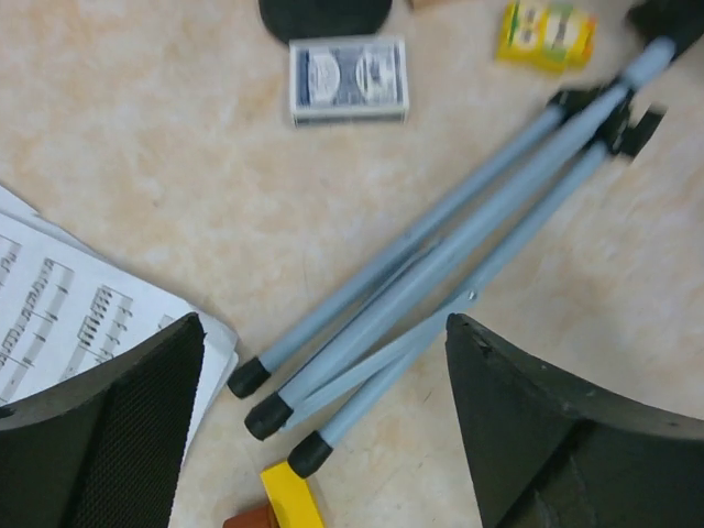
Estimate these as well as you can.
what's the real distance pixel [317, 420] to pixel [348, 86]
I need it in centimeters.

Roughly 24.5 cm in a straight line.

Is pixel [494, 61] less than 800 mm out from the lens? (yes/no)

Yes

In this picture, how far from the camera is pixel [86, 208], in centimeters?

Approximately 35.4 cm.

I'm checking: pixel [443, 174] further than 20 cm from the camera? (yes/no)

Yes

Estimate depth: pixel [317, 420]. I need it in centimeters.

I'd estimate 31.6 cm.

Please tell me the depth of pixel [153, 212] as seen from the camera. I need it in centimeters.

Around 35.4 cm.

